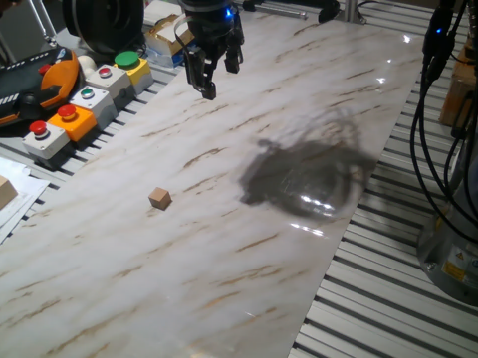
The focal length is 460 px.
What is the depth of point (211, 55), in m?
0.77
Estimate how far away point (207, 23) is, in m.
0.72
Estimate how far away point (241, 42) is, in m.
0.84
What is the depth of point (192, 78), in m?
0.77
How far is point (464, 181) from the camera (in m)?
0.70
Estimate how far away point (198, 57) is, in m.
0.73
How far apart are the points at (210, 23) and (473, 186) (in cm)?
47.4
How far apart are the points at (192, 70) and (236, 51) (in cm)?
12.0
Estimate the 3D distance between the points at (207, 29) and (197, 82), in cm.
8.7
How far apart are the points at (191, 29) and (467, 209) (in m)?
0.51
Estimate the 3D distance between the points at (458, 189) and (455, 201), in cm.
1.9
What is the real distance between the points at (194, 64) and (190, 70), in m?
0.02
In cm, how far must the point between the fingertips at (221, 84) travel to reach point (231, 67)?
4.4
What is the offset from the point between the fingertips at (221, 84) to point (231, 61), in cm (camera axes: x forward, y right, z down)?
0.8, 1.8, -4.4
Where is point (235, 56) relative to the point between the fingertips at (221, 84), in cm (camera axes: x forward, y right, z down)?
-0.5, 2.6, -5.0
